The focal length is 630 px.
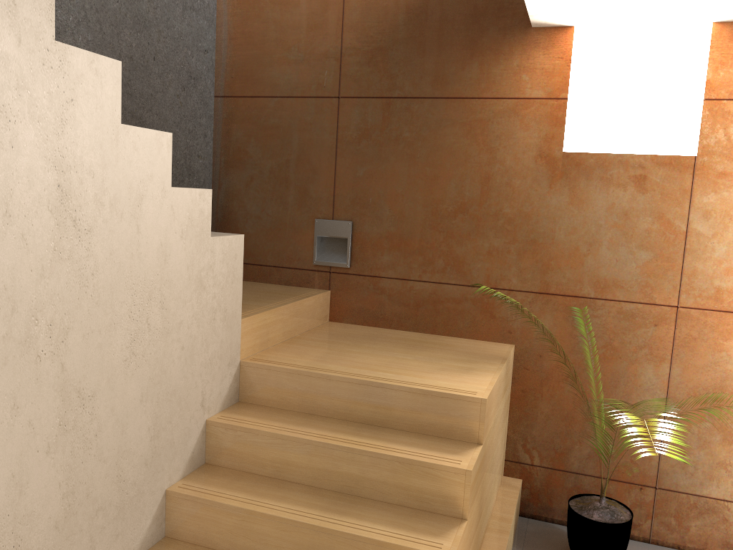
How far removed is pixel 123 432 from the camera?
204 cm

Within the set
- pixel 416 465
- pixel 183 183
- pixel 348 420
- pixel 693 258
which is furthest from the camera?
pixel 183 183

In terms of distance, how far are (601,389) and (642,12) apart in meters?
1.78

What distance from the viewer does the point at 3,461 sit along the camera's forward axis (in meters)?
1.61

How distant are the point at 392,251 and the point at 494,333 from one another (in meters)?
0.70

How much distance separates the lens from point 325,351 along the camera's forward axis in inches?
116

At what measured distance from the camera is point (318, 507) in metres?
2.22

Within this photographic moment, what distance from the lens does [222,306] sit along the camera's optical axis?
8.33 ft

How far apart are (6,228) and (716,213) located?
288 centimetres

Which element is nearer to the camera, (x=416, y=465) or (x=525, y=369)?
(x=416, y=465)

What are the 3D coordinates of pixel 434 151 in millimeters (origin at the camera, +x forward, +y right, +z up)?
(3357, 362, 653)

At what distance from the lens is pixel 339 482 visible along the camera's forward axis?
234cm

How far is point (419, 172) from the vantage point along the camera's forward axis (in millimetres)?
3395

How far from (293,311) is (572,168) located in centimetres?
156

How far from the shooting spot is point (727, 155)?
292 centimetres

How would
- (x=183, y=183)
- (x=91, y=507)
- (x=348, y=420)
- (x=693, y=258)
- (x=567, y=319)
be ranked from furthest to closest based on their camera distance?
(x=183, y=183) → (x=567, y=319) → (x=693, y=258) → (x=348, y=420) → (x=91, y=507)

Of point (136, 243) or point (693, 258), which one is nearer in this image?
point (136, 243)

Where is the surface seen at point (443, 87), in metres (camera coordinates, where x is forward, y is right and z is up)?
(3.31, 0.40, 0.98)

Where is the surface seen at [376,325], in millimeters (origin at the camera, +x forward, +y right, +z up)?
(3560, 58, -283)

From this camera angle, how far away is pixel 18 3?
152 cm

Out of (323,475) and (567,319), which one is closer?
(323,475)

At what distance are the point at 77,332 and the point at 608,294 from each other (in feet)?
7.96

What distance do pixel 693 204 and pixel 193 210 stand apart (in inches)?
89.5
